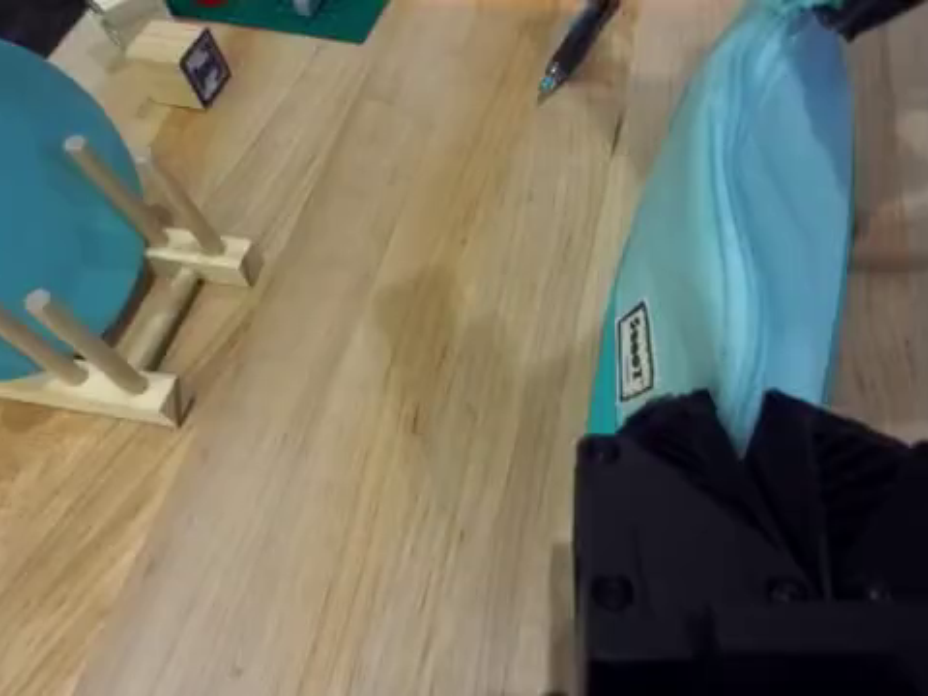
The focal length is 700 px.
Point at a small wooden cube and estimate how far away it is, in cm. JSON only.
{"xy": [174, 57], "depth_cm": 33.7}
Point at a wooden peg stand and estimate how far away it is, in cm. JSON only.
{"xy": [107, 385], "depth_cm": 26.3}
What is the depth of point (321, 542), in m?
0.249
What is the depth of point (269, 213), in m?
0.326
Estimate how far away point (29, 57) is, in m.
0.242
